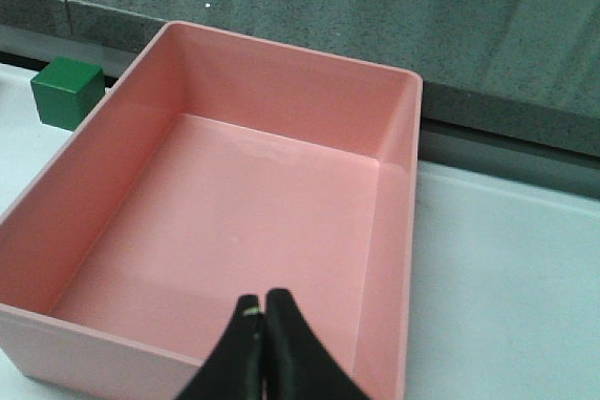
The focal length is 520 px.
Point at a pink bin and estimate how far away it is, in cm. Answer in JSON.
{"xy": [244, 165], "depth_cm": 50.6}
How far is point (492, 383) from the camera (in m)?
0.375
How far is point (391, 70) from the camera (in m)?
0.468
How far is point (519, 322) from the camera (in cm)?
41.5
